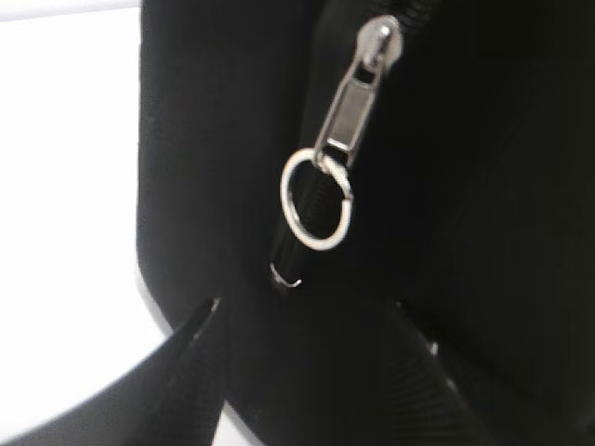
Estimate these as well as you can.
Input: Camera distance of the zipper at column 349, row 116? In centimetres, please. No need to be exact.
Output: 10 cm
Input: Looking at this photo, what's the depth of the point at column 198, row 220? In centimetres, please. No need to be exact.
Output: 16 cm
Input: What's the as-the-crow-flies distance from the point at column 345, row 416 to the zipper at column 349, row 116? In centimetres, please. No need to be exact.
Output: 9 cm
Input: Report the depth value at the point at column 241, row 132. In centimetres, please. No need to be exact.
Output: 13 cm
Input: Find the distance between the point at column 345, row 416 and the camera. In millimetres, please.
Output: 132 mm
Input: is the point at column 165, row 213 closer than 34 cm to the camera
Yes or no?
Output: Yes
